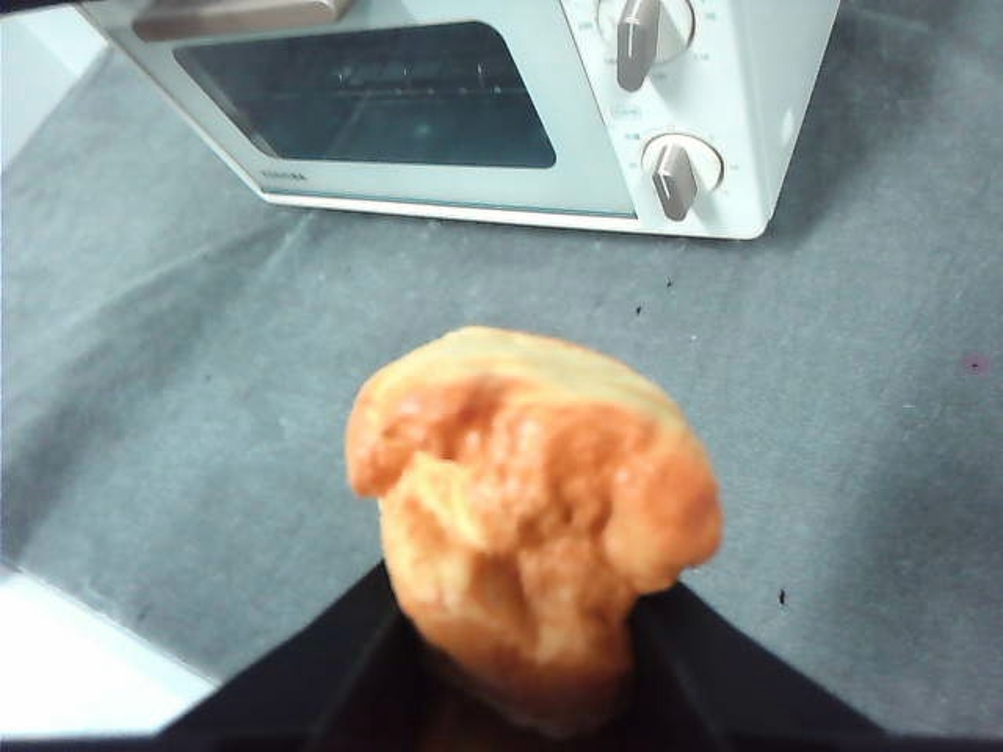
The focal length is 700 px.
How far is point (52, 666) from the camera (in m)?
0.418
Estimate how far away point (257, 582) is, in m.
0.392
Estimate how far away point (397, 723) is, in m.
0.092
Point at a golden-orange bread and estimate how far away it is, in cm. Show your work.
Position in the image: (541, 478)
Opposite edges: (353, 411), (647, 591)
Size in the image = √((647 - 353)² + (591 - 411)²) = 345 px
Actual size ≈ 4.2 cm
Distance from the camera = focal length × actual size / size in the image = 700 × 4.2 / 345 = 8.5 cm
